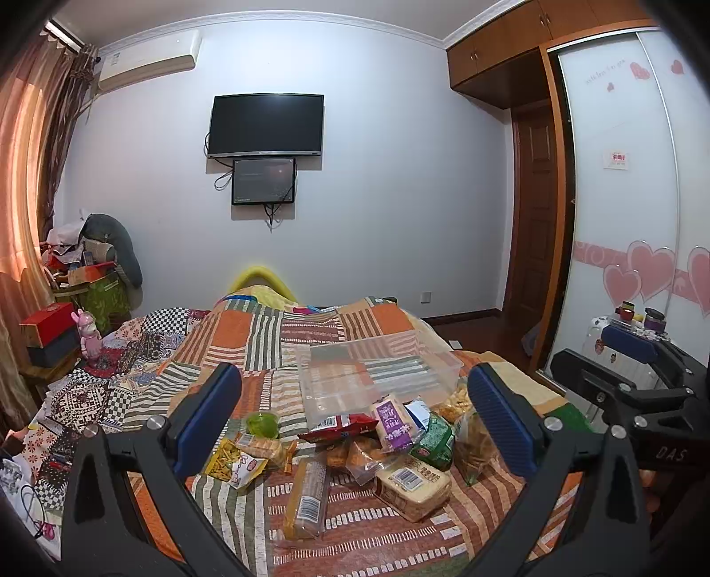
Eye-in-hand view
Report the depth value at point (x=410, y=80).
Approximately 63.9 inches.

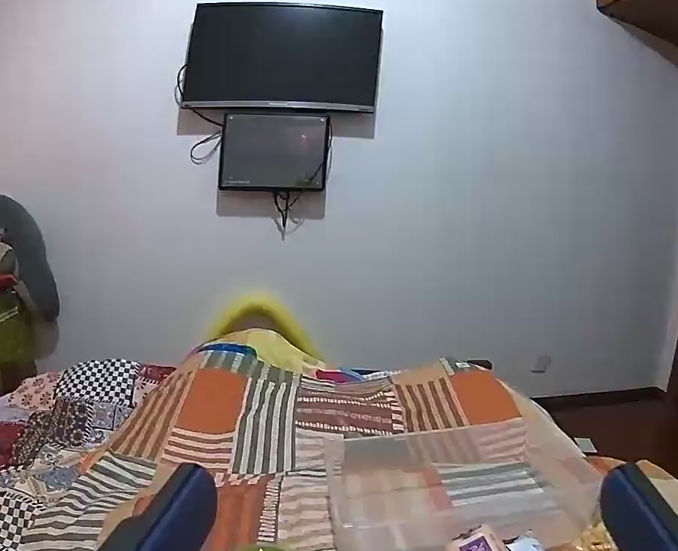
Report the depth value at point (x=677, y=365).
Approximately 77.1 inches.

